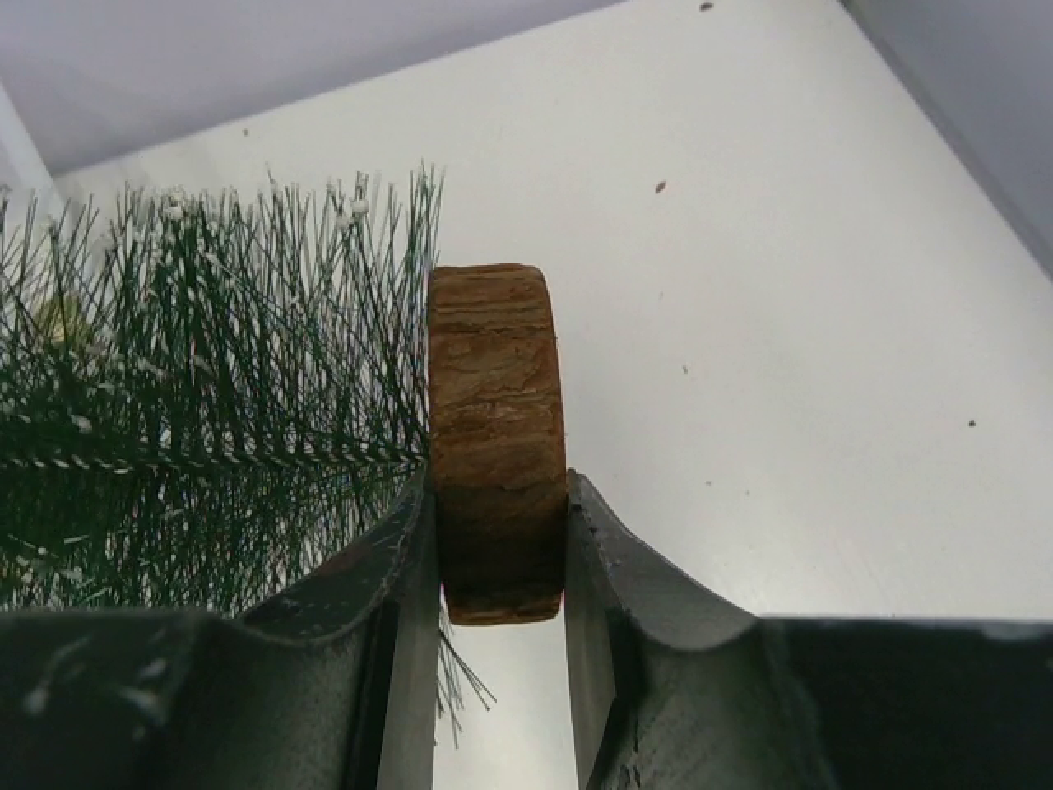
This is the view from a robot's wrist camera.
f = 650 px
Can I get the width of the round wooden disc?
2.6 centimeters.
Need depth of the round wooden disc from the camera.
12.5 centimeters.
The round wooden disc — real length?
7.6 centimeters.
